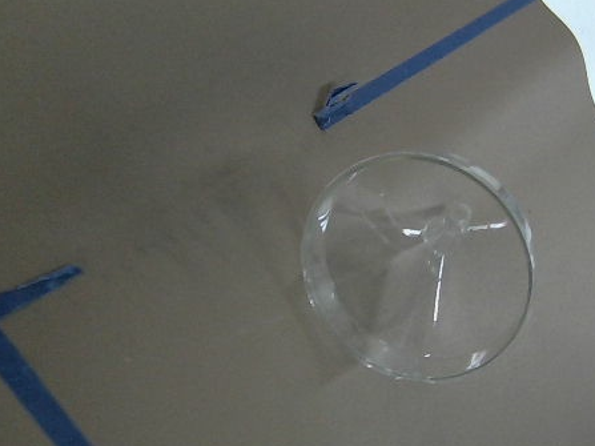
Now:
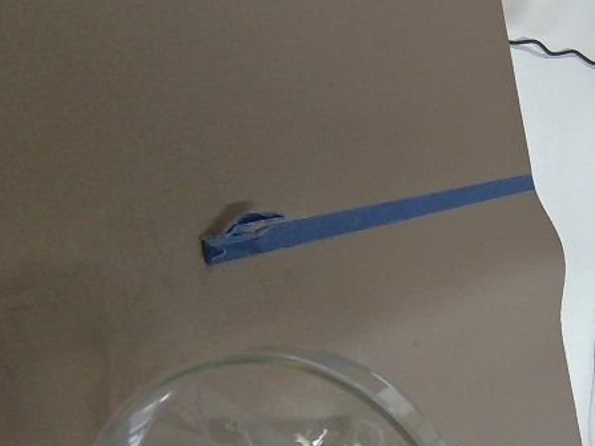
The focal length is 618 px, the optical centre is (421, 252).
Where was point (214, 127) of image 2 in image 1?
[292, 39]
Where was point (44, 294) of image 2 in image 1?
[243, 172]
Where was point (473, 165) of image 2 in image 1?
out of view
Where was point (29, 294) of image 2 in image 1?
[236, 174]
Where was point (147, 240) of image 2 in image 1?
[282, 125]
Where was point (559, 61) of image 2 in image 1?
out of view
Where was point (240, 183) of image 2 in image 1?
[321, 71]
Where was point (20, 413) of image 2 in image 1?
[258, 238]
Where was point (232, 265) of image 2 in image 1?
[336, 126]
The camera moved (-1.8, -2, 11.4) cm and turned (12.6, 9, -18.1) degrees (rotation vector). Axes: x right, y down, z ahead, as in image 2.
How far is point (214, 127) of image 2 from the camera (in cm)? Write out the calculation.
Same point in image 1: (292, 39)
Lens distortion: small
Corrected for the turn = (292, 39) rotated by (-12.6, -9, 18.1) degrees = (250, 132)
Parallax in x = 250 - 214 = 36 px
Pixels from centre = 250 - 421 = -171 px
Depth = (focal length * move right - pixels from centre * move ahead) / parallax = (618 * (-1.8) - (-171) * 11.4) / 36 = (-1112.4 - (-1949.4)) / 36 = 837 / 36 = 23.2 cm
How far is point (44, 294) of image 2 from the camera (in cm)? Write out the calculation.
Same point in image 1: (243, 172)
Lens distortion: small
Corrected for the turn = (243, 172) rotated by (-12.6, -9, 18.1) degrees = (151, 236)
Parallax in x = 151 - 44 = 107 px
Pixels from centre = 151 - 421 = -270 px
Depth = (focal length * move right - pixels from centre * move ahead) / parallax = (618 * (-1.8) - (-270) * 11.4) / 107 = (-1112.4 - (-3078)) / 107 = 1965.6 / 107 = 18.4 cm
